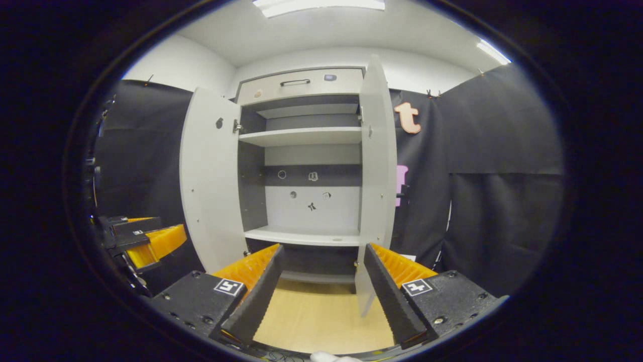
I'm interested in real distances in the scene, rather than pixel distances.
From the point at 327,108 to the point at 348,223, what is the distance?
0.714 m

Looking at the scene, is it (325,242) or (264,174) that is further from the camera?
(264,174)

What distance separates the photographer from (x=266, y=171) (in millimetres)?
905

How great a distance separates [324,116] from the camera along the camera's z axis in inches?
32.04

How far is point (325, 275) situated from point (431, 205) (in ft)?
3.076

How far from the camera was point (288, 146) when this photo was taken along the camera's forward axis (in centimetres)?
87.8

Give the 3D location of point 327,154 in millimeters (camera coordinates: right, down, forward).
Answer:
(26, -191, 870)

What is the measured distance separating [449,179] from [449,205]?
23.6 centimetres

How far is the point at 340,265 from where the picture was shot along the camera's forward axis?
756mm

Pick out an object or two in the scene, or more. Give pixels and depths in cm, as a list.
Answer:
- bottom shelf [304, 235]: 71.1 cm
- shoe cabinet [301, 83]: 51.7 cm

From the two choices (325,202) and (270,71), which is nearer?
(325,202)

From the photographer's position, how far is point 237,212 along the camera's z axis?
585 mm

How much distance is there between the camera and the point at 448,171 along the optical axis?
987mm

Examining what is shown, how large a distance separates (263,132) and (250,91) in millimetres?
252

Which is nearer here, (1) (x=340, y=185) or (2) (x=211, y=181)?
(2) (x=211, y=181)

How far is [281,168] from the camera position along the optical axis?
2.955 ft

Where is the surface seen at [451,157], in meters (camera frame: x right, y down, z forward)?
(0.995, -0.243, 0.938)

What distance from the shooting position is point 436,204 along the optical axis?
1.010 meters
